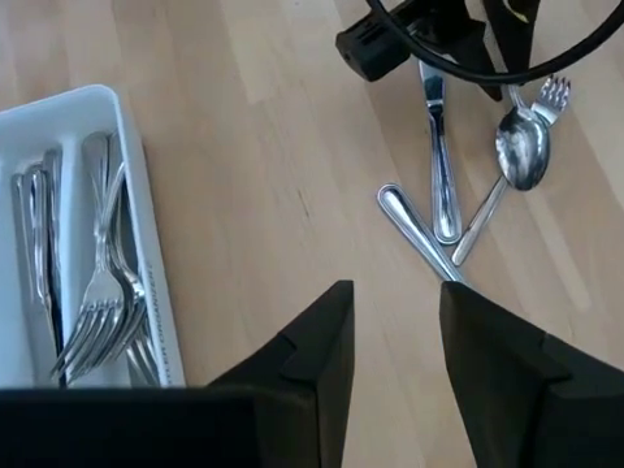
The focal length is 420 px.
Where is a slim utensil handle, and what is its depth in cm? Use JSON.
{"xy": [482, 216], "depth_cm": 30.5}
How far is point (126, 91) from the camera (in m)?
0.354
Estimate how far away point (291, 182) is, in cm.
32.4
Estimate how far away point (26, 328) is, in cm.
29.9
